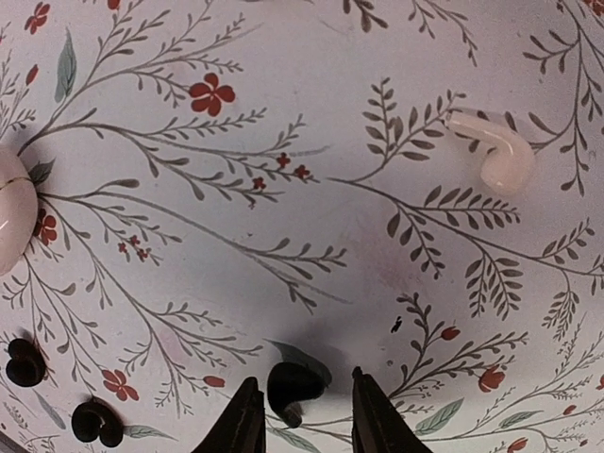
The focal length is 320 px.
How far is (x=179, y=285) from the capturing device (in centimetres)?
10.2

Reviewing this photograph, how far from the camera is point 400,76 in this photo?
0.087 meters

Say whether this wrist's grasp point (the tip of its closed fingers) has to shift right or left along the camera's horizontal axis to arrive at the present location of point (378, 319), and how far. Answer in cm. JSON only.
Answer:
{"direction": "right", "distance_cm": 2.3}

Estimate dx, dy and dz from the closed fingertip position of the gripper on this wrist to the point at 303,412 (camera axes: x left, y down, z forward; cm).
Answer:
(0.1, 1.8, 1.4)

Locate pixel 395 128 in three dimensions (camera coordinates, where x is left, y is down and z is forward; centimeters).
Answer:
(-2.7, -2.8, 9.0)

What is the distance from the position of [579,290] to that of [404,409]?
8.5 cm

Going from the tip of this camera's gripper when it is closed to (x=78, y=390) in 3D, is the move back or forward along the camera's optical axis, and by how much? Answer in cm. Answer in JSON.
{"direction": "forward", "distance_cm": 2.2}

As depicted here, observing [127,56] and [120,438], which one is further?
[120,438]

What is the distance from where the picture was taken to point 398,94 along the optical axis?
88 millimetres

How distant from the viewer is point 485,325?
0.320ft

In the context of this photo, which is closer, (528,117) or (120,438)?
(528,117)

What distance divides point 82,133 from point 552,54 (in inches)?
6.83

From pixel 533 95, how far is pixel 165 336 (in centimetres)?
15.5

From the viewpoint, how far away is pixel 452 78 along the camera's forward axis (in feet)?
0.281

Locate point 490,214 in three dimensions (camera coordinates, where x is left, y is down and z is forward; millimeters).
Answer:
(-60, -3, 92)

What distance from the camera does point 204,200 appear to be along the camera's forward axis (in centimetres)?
9.7

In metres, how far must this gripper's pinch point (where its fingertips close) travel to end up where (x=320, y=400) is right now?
0.018

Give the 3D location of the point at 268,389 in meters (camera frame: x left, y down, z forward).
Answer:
(0.012, 0.058, 0.103)

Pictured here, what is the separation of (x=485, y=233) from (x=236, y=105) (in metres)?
0.088

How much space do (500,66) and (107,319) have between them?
0.554ft

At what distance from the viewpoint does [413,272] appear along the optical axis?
9.6cm

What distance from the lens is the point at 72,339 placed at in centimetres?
11.0

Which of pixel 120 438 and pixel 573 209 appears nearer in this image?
pixel 573 209

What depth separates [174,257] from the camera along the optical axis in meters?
0.100
